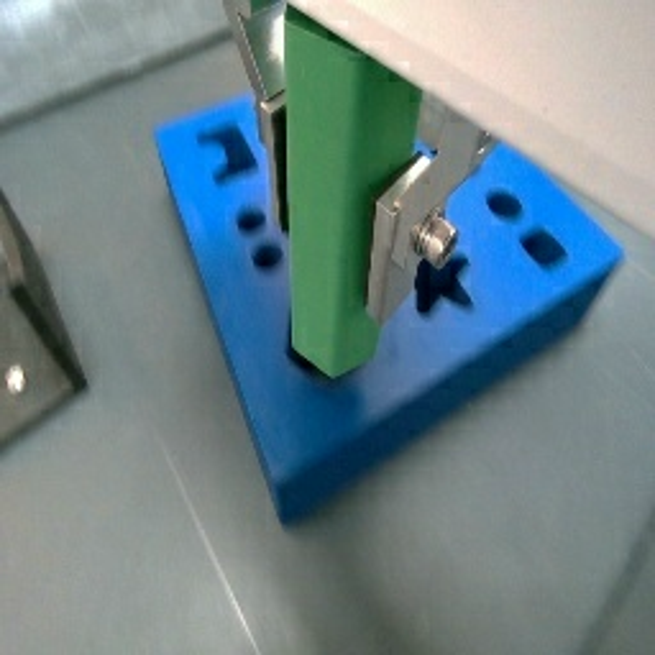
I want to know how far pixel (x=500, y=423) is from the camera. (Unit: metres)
0.237

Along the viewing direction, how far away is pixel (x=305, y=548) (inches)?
8.0

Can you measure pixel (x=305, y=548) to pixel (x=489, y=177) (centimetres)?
21.1

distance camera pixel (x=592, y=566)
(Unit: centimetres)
20.0

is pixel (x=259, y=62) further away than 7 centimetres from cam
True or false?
true

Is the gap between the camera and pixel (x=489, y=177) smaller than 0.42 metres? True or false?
true

